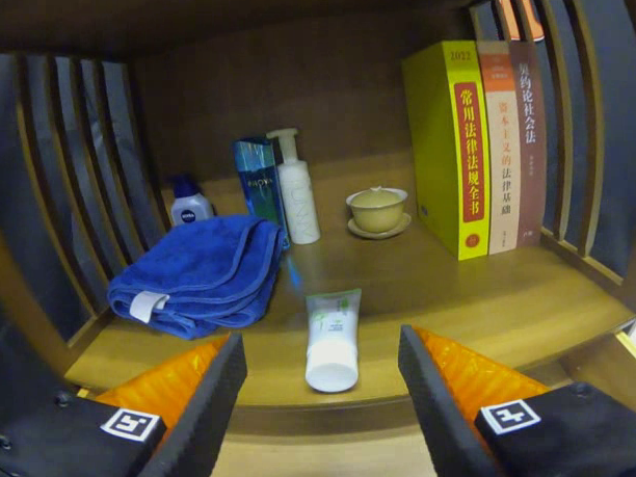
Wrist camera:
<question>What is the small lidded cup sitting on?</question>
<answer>The lidded cup is sitting on a saucer.</answer>
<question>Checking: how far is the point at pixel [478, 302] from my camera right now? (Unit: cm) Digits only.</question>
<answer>29.3</answer>
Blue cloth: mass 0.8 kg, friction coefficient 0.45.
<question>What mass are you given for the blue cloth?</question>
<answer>0.8 kg</answer>
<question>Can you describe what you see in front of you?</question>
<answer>I see a wooden shelf with slatted sides, holding a folded blue cloth, several toiletry bottles, a white tube, a lidded cup and some upright books. My two gripper fingers, with orange pads and black-and-white markers, reach in from the bottom of the view.</answer>
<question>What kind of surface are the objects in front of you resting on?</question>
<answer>A wooden shelf</answer>
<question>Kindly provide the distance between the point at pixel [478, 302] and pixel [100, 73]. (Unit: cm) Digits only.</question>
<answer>57.2</answer>
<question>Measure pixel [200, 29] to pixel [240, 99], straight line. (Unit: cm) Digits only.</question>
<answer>13.8</answer>
